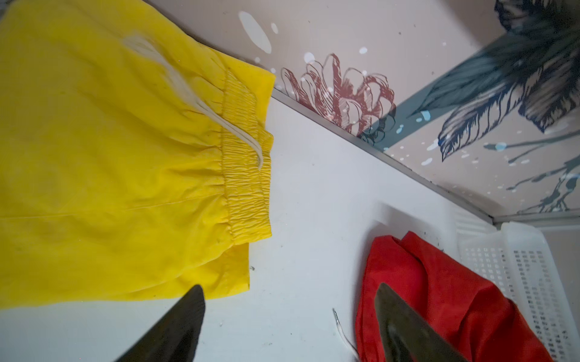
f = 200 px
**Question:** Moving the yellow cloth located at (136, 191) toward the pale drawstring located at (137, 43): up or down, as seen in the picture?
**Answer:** up

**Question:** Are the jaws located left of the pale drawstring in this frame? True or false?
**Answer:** false

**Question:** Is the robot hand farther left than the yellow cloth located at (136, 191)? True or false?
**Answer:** false

